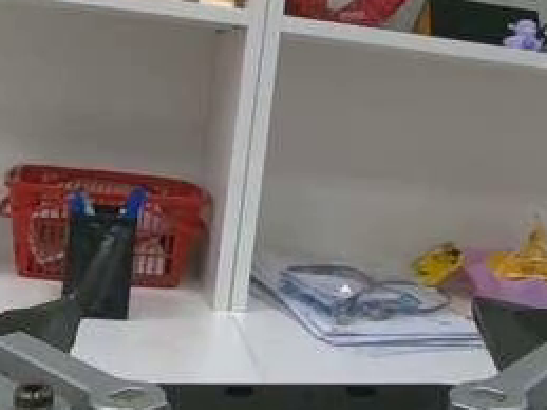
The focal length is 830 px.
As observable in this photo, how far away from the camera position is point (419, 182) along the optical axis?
1190 mm

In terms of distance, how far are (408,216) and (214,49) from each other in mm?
366

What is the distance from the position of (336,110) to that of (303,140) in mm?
63

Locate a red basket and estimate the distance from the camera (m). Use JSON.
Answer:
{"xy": [43, 229], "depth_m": 0.931}

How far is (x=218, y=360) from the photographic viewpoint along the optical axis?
2.528ft

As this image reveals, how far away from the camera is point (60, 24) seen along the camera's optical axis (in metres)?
1.04

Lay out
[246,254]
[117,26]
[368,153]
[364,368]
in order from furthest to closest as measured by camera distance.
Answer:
[368,153] → [117,26] → [246,254] → [364,368]

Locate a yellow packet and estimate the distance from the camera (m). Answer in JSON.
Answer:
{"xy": [438, 263], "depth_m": 1.119}

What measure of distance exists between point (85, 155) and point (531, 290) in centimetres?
58.8

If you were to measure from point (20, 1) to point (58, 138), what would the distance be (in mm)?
229

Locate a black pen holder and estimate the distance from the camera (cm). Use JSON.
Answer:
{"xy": [104, 263], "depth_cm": 82.7}

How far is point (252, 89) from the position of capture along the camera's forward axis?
2.908ft

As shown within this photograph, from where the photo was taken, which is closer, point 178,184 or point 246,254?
point 246,254

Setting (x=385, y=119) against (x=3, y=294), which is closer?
(x=3, y=294)

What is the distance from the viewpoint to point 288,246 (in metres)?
1.16

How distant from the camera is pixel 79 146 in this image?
42.36 inches

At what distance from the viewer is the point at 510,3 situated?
3.841 feet

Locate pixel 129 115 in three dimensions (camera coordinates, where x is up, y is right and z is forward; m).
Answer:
(0.119, -0.189, 1.083)

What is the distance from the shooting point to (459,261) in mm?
1107

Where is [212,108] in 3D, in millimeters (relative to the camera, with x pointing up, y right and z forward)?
(125, -78, 1059)
